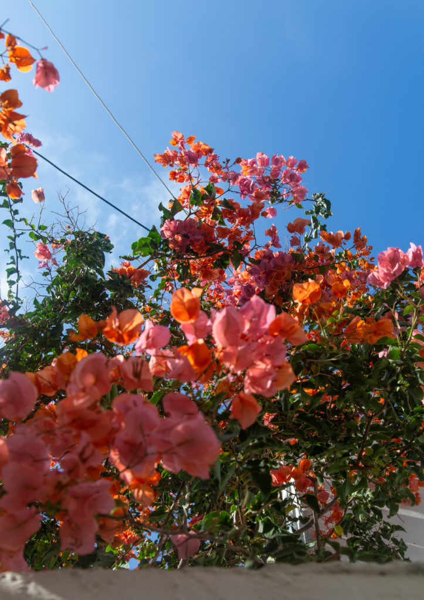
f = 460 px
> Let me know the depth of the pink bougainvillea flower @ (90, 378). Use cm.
34.3 centimeters
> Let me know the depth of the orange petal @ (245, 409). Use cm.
41.1 centimeters
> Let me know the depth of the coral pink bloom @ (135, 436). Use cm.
32.8 centimeters
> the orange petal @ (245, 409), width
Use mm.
31 millimeters
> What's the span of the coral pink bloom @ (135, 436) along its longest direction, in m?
0.059 meters
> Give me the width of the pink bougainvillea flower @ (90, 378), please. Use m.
0.031 meters
